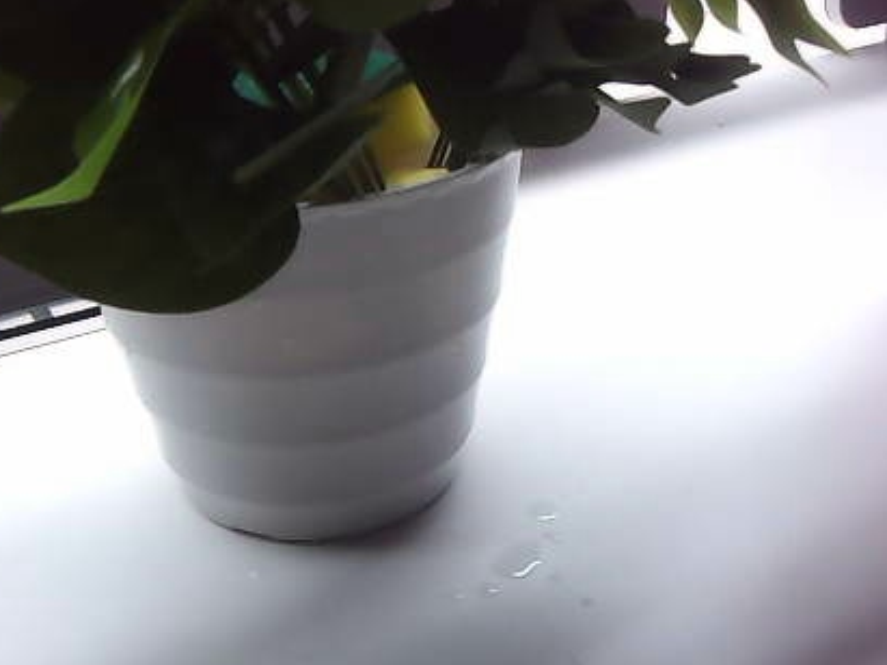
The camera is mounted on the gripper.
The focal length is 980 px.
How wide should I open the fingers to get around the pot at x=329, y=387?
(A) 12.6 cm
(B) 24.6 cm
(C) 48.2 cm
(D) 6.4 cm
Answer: A
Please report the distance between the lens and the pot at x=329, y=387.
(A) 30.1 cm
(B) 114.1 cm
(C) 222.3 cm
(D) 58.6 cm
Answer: A
